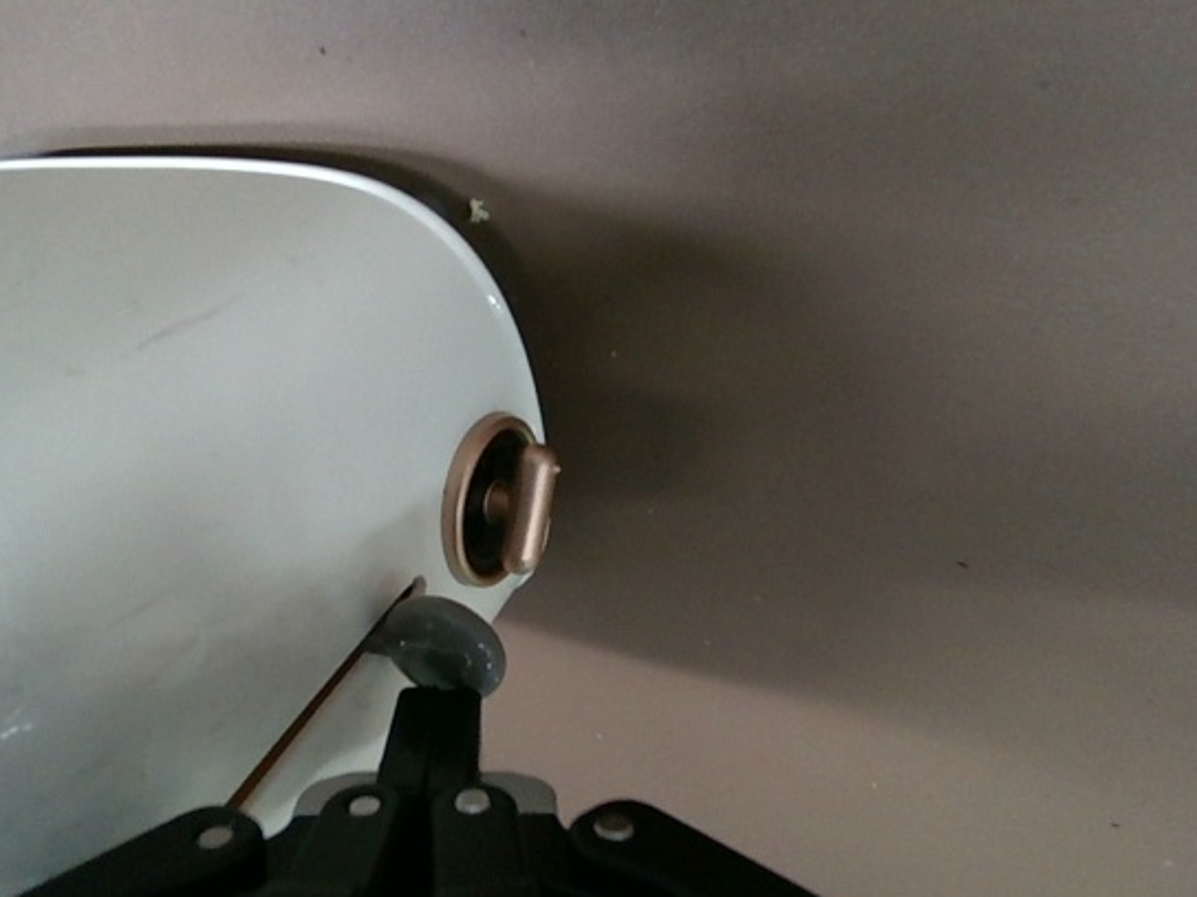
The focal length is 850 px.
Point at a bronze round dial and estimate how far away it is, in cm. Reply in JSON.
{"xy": [503, 499], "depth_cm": 19.2}
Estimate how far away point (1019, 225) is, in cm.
15.3
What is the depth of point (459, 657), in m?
0.15
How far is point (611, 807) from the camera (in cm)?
10.8
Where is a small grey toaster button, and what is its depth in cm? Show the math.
Pixel: (444, 644)
Endpoints: (386, 613), (501, 682)
Span in the image = √((501 − 386)² + (682 − 613)²) = 134 px
Actual span ≈ 2.5 cm
Distance = focal length × actual span ÷ span in the image = 850 × 2.5 ÷ 134 = 15.9 cm
